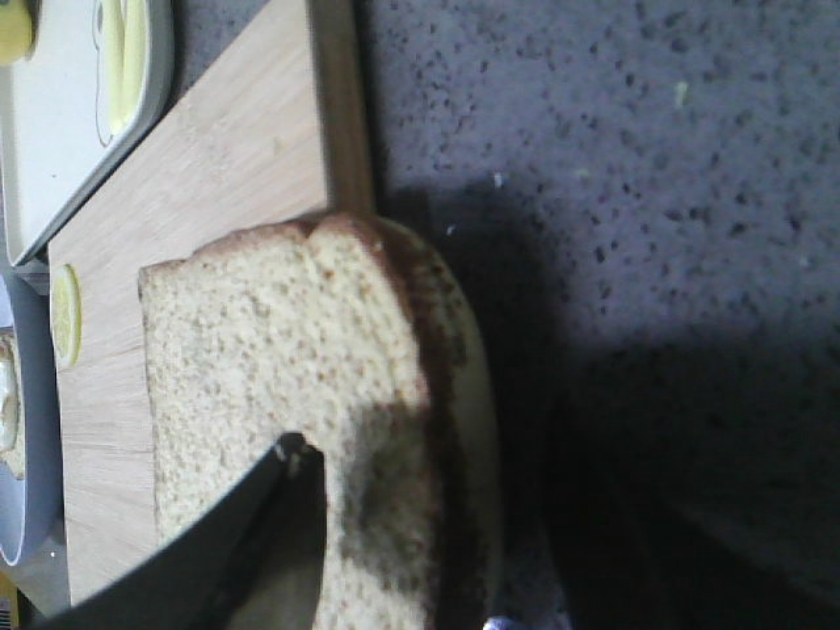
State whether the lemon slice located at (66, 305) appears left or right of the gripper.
left
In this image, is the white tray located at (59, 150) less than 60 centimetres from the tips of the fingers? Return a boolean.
true
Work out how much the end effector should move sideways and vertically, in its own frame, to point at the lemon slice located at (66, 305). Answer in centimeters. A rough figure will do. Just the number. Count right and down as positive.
[-20, 6]
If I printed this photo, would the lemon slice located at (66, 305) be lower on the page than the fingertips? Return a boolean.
false
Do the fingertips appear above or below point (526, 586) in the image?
above
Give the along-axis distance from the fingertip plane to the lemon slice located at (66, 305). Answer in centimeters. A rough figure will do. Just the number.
24
